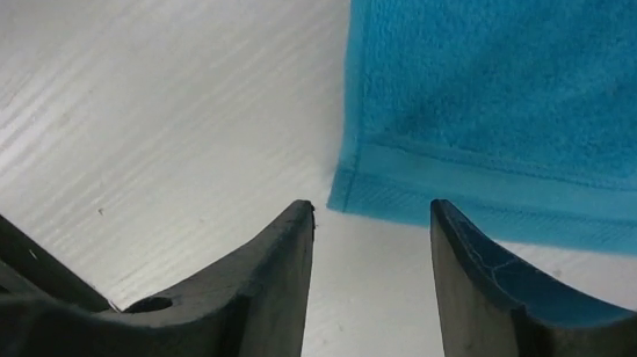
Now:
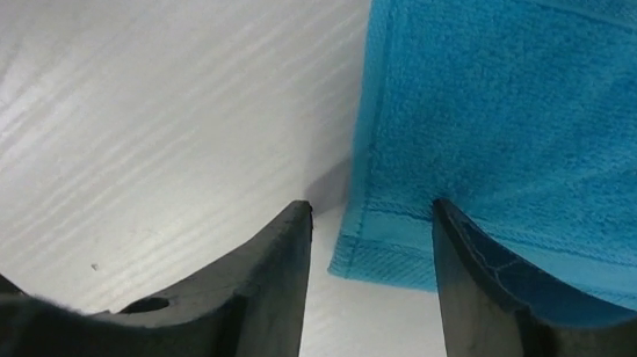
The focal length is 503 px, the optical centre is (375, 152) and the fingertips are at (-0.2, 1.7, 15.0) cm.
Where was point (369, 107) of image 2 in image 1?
[357, 31]
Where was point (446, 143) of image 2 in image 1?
[430, 65]
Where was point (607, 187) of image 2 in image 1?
[587, 109]
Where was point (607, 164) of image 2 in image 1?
[584, 83]
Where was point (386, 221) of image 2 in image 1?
[381, 155]
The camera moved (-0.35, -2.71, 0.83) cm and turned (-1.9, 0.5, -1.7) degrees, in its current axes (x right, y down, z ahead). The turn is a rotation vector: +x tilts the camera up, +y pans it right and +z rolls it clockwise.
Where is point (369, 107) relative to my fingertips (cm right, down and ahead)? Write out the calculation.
Match in image 1: (357, 31)
Lens distortion: small
Corrected for the turn = (357, 31) rotated by (1.9, -0.5, 1.7) degrees = (356, 13)
Parallax in y = 13 - 107 = -94 px
Pixels from centre = 13 - 152 = -139 px
Depth = (focal length · move down - pixels from centre · move ahead) / parallax = (503 · (-2.71) - (-139) · 0.83) / (-94) = (-1363.13 - (-115.37)) / (-94) = -1247.76 / (-94) = 13.3 cm
Right of the camera = (x - centre x) · depth / focal length = (369 - 375) · 13.3 / 503 = -0.2 cm
Down from the camera = (y - centre y) · depth / focal length = (107 - 152) · 13.3 / 503 = -1.2 cm
From the fingertips = (right, down, depth) - fingertips = (-0.2, -1.2, 13.3) - (-0.2, 1.7, 15.0) = (0.0, -2.9, -1.7) cm
Would the fingertips close on that exact spot? no
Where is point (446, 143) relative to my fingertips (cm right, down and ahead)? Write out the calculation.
Match in image 1: (430, 65)
Lens distortion: small
Corrected for the turn = (430, 65) rotated by (1.9, -0.5, 1.7) degrees = (429, 49)
Parallax in y = 49 - 143 = -94 px
Pixels from centre = 49 - 152 = -103 px
Depth = (focal length · move down - pixels from centre · move ahead) / parallax = (503 · (-2.71) - (-103) · 0.83) / (-94) = (-1363.13 - (-85.49)) / (-94) = -1277.64 / (-94) = 13.6 cm
Right of the camera = (x - centre x) · depth / focal length = (446 - 375) · 13.6 / 503 = 1.9 cm
Down from the camera = (y - centre y) · depth / focal length = (143 - 152) · 13.6 / 503 = -0.2 cm
From the fingertips = (right, down, depth) - fingertips = (1.9, -0.2, 13.6) - (-0.2, 1.7, 15.0) = (2.1, -1.9, -1.4) cm
Would the fingertips close on that exact spot? no
